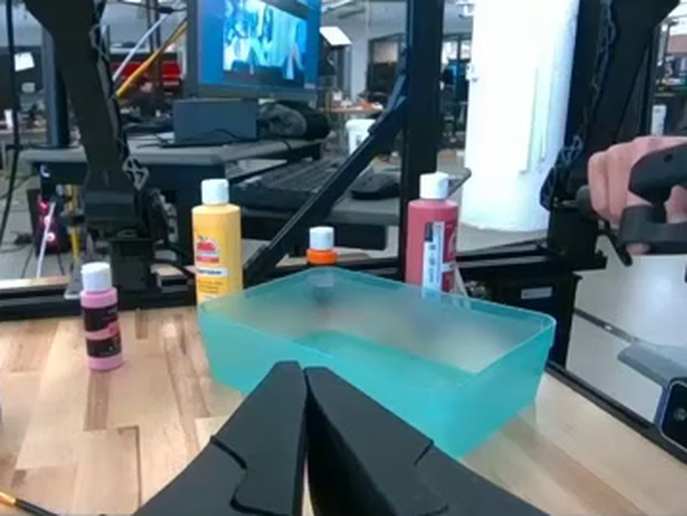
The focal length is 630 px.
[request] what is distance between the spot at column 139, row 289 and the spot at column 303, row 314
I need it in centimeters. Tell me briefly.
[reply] Just about 25.6 centimeters.
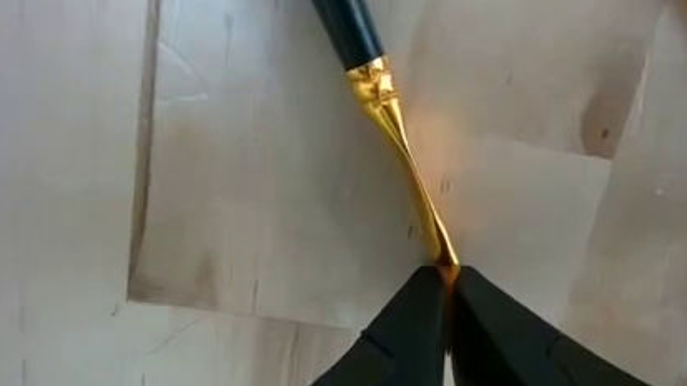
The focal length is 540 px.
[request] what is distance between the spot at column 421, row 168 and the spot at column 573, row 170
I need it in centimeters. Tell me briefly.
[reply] Just about 3.0 centimeters.
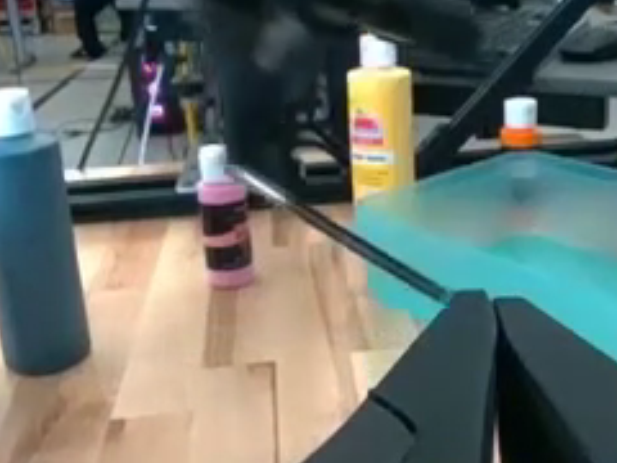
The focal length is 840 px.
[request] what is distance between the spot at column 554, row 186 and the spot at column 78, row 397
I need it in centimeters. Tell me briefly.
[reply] Just about 36.0 centimeters.
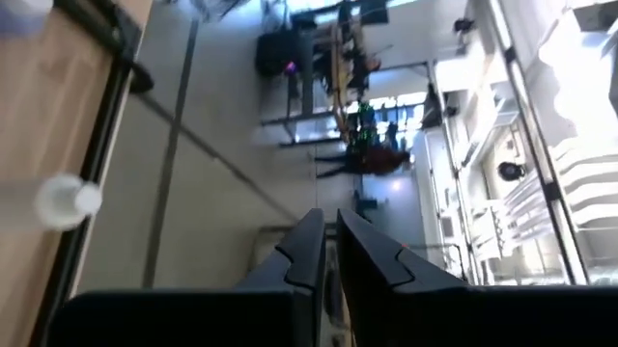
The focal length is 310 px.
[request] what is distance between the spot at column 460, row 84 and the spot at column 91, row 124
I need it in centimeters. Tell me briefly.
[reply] Just about 461.8 centimeters.
